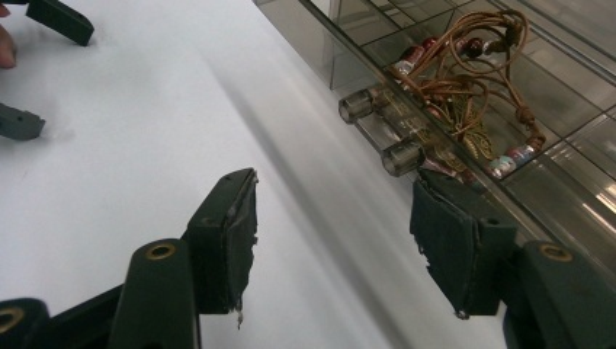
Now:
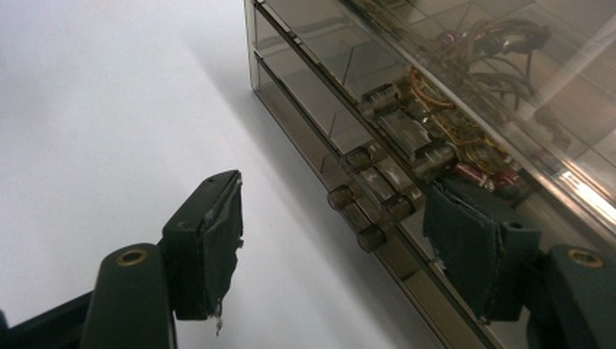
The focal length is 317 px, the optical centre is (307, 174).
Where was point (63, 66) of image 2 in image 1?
[162, 44]
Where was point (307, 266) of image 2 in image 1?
[381, 206]
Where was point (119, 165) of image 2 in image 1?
[216, 121]
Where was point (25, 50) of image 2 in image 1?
[131, 31]
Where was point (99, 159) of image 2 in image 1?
[199, 116]
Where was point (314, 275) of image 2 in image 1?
[388, 213]
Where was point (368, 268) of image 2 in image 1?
hidden
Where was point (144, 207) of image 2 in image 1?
[240, 154]
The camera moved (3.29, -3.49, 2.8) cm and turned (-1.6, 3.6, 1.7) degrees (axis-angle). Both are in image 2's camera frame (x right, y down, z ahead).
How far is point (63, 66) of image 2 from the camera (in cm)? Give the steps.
Same point in image 1: (162, 44)
Lens distortion: small
Corrected for the turn = (162, 44) rotated by (1.6, -3.6, -1.7) degrees = (131, 34)
Shift in x = 131 - 63 = 68 px
Pixels from centre = 131 - 307 = -176 px
Depth = (focal length · move right - pixels from centre · move ahead) / shift = (317 · 3.29 - (-176) · 2.8) / 68 = (1042.93 - (-492.8)) / 68 = 1535.73 / 68 = 22.6 cm
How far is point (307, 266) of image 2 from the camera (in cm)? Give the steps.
Same point in image 1: (381, 206)
Lens distortion: small
Corrected for the turn = (381, 206) rotated by (1.6, -3.6, -1.7) degrees = (361, 195)
Shift in y = 195 - 266 = -71 px
Pixels from centre = 195 - 174 = 21 px
Depth = (focal length · move down - pixels from centre · move ahead) / shift = (317 · (-3.49) - 21 · 2.8) / (-71) = (-1106.33 - 58.8) / (-71) = -1165.13 / (-71) = 16.4 cm
